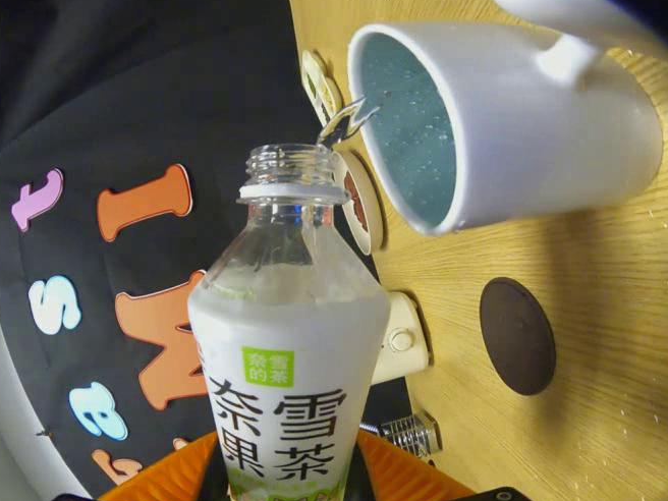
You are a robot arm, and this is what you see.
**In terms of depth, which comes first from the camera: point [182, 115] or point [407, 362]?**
point [407, 362]

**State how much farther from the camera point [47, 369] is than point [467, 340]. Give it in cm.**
42.0 cm

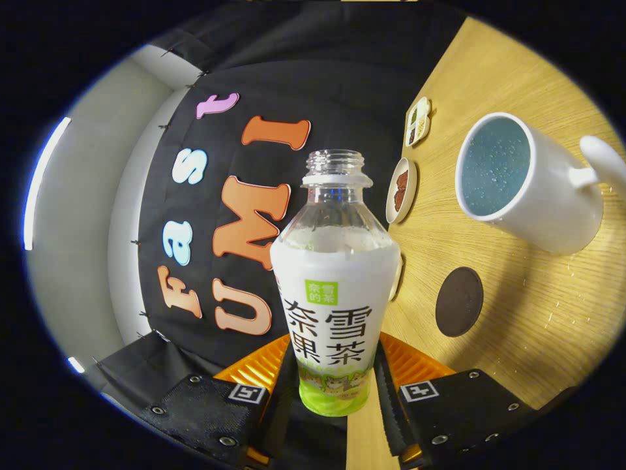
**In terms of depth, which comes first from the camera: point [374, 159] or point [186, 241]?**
point [374, 159]

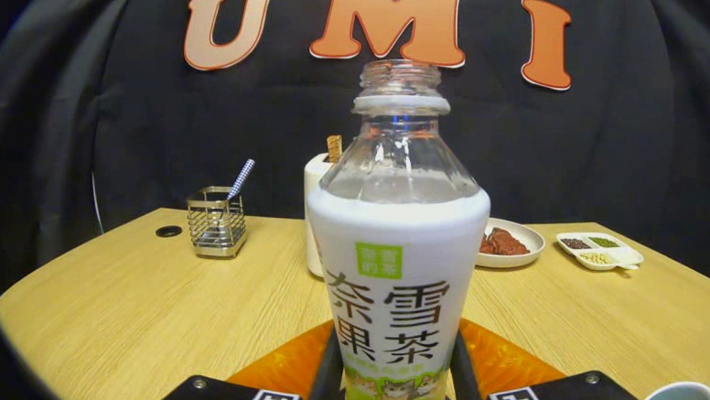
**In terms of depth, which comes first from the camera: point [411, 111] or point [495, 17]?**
point [411, 111]

